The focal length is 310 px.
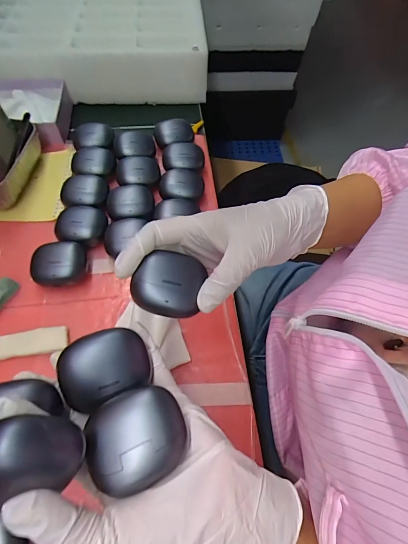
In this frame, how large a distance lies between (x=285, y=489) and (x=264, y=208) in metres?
0.19

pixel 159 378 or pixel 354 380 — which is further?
pixel 159 378

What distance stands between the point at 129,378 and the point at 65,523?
78mm

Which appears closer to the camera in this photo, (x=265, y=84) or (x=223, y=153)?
(x=265, y=84)

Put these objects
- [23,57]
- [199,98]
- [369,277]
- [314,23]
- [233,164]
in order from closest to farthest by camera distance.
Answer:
[369,277] < [23,57] < [199,98] < [233,164] < [314,23]

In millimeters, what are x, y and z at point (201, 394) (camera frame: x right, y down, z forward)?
(-3, 114, 290)

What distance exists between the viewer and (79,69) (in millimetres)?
479

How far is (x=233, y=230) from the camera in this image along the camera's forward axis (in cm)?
23.1

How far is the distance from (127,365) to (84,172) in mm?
296

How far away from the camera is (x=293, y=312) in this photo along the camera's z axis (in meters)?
0.30

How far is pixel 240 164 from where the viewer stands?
0.76 metres

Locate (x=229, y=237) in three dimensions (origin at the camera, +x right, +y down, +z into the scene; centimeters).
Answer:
(1.9, -2.5, 23.0)

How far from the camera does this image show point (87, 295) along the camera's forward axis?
338 millimetres

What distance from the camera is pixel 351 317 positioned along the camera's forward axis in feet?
0.59

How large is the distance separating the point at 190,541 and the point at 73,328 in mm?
222

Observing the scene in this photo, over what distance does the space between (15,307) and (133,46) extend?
0.41 m

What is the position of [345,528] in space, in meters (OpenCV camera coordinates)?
(0.065, 0.118, 0.144)

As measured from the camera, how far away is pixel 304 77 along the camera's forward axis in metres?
1.39

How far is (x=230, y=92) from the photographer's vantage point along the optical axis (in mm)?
1342

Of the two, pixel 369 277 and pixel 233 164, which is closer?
pixel 369 277

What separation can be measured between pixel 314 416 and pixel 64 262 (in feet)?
0.90

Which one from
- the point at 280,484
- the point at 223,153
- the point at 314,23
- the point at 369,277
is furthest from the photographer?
the point at 223,153

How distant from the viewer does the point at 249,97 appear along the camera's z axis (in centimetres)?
138.4
